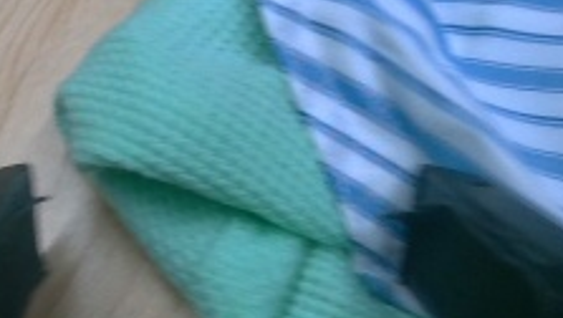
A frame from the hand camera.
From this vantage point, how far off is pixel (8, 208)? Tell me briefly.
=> 0.073 m from the camera.
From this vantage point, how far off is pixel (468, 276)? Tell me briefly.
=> 0.079 m from the camera.
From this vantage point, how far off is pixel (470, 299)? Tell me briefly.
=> 0.079 m from the camera.
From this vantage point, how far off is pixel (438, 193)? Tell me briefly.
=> 0.087 m from the camera.
